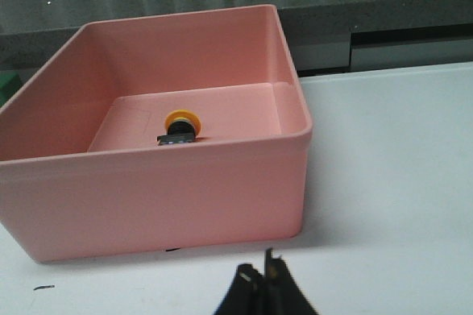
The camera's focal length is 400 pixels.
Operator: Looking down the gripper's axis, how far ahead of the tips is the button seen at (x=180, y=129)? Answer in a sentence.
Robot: Only counting the approach direction, the button seen at (x=180, y=129) is forward of the fingertip plane by 30.1 cm.
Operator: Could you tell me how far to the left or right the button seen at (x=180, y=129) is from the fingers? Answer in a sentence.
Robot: The arm's lateral step to align the jaws with the button seen at (x=180, y=129) is 8.1 cm to the left.
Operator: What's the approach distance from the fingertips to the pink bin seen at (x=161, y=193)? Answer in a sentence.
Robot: In the gripper's forward direction, the gap from the tips to the pink bin seen at (x=161, y=193) measures 15.7 cm.
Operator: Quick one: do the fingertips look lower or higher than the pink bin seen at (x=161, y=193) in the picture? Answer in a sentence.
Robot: The fingertips are lower in the picture.
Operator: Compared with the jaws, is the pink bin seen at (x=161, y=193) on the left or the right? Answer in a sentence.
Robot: To line up with the pink bin seen at (x=161, y=193), the gripper must shift left.
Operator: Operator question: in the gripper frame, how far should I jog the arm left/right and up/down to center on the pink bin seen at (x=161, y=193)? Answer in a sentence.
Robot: Move the gripper 6.9 cm to the left and 3.2 cm down.
